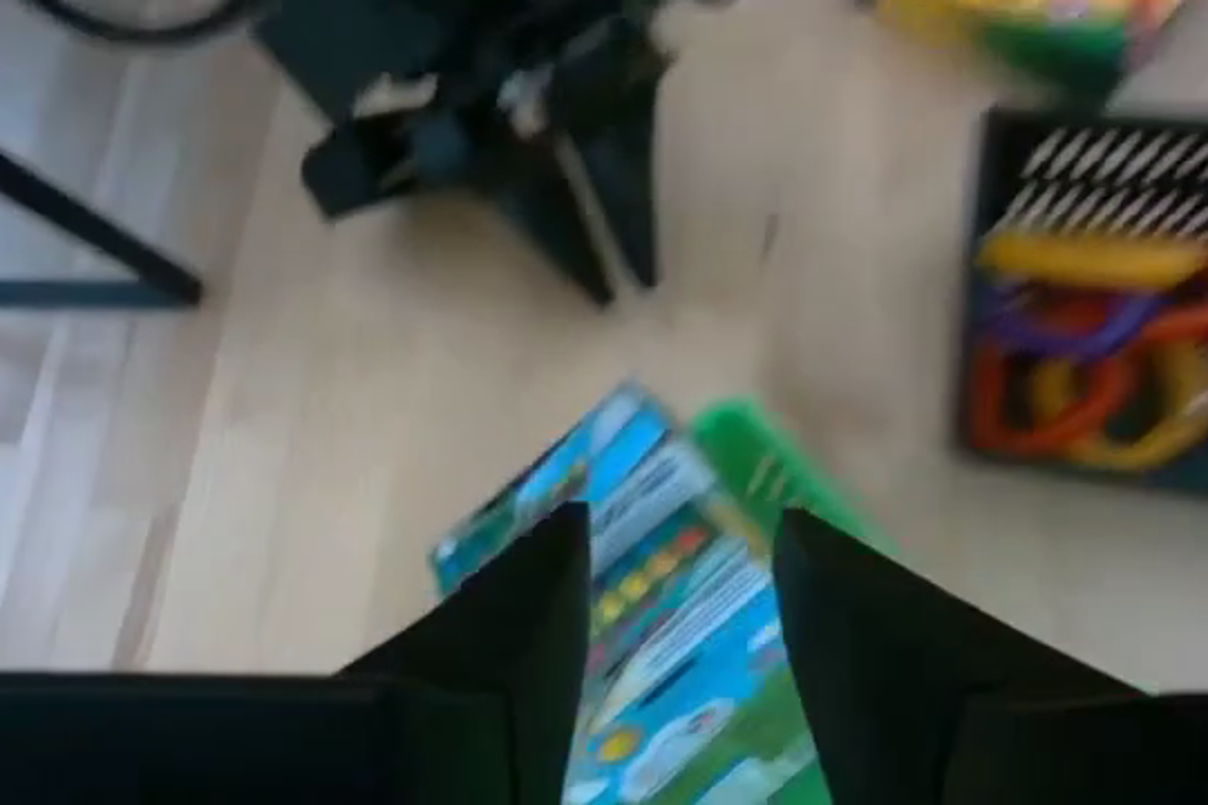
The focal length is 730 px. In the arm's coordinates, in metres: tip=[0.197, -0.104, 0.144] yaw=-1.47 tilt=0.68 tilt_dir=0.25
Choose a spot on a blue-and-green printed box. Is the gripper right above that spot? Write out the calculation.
Blue-and-green printed box: at (636, 569)
Spot straight below the gripper: (686, 576)
Gap right in the picture ≈ -0.012 m
Gap up in the picture ≈ 0.002 m
Picture right, in the arm's axes = (cos(yaw), sin(yaw)) = (cos(-1.47), sin(-1.47)) = (0.101, -0.995)
Picture up, in the arm's axes = (-sin(yaw), cos(yaw)) = (0.995, 0.101)
Move = gap right * picture right + gap up * picture up = -0.012 * (0.101, -0.995) + 0.002 * (0.995, 0.101) = (0.001, 0.012) m
Target = tip + move = (0.197, -0.104) + (0.001, 0.012) = (0.198, -0.092) m
Distance to move = sqrt(0.001^2 + 0.012^2) = 0.012 m
Lined up (within 0.02 m)? 0.012 < 0.02, so yes
